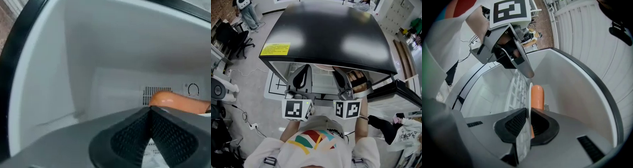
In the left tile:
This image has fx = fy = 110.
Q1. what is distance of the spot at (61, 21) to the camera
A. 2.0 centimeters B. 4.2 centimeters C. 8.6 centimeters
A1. C

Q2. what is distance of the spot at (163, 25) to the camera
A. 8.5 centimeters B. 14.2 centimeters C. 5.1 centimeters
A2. A

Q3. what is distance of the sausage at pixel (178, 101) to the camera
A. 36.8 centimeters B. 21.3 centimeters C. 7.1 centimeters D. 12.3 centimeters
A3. D

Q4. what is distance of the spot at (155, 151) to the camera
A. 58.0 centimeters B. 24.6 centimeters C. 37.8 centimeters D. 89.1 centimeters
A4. B

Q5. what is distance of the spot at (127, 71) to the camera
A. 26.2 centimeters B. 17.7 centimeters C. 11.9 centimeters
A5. A

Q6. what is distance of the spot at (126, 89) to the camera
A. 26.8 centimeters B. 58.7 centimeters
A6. A

